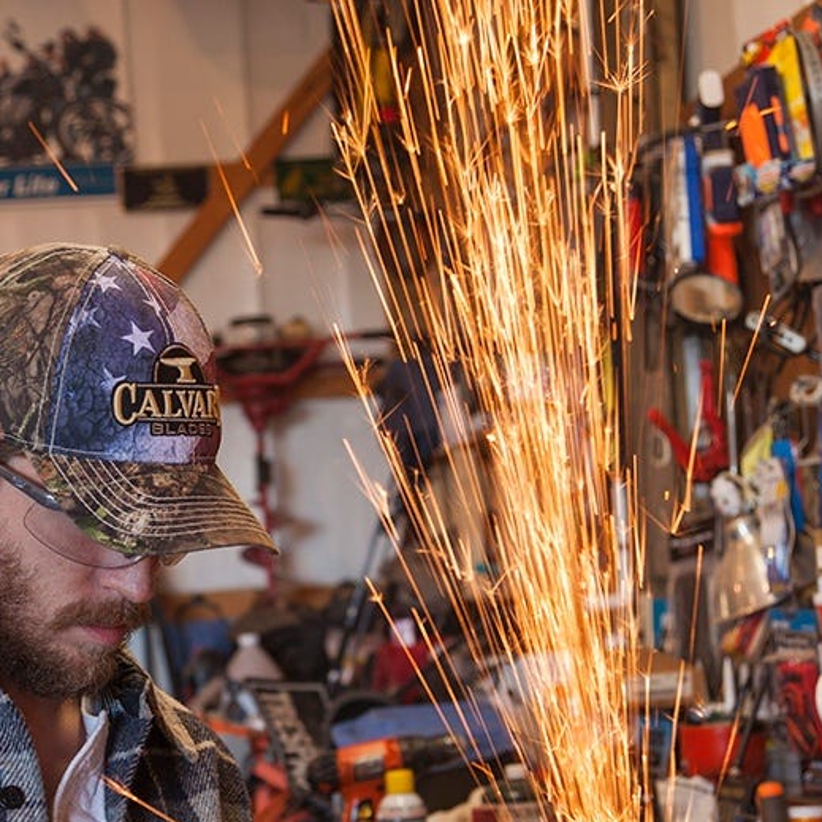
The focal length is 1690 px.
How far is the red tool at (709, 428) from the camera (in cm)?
406.6
